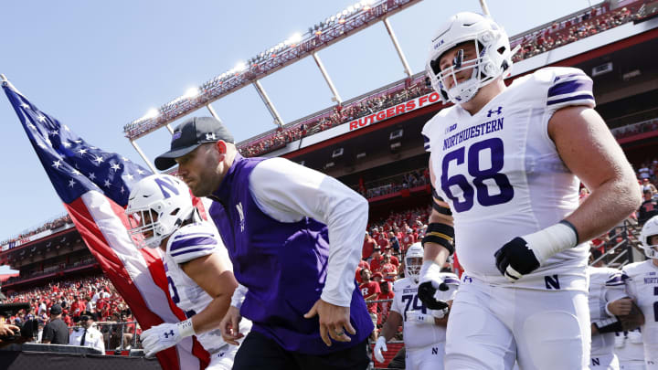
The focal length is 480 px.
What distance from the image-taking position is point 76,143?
625 centimetres

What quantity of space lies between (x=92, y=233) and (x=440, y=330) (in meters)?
4.04

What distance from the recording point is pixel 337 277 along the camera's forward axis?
1809 mm

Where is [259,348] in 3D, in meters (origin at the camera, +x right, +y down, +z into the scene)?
(-0.30, 0.71, 2.10)

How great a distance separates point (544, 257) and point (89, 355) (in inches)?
164

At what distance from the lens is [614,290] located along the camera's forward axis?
4492 millimetres

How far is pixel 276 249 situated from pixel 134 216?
6.32 ft

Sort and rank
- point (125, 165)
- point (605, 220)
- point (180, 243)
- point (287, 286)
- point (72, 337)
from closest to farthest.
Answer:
1. point (605, 220)
2. point (287, 286)
3. point (180, 243)
4. point (125, 165)
5. point (72, 337)

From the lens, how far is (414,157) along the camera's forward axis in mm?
24656

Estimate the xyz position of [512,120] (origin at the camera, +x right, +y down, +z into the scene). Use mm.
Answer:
(750, -266, 1973)

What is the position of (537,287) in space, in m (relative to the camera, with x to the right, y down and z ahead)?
(0.79, 0.39, 1.83)

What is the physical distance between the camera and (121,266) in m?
5.24

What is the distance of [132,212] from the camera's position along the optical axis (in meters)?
3.35

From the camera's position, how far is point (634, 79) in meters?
18.6

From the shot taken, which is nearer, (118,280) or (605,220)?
(605,220)

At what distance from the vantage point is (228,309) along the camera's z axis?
8.91ft

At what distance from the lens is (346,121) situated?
2434 cm

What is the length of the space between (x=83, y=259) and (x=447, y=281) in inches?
1586

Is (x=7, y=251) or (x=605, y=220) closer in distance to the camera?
(x=605, y=220)

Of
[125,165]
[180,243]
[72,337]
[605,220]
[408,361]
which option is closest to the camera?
[605,220]

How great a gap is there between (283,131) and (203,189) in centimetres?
2932

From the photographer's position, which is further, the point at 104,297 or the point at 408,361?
the point at 104,297

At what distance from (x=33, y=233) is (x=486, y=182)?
5292 cm
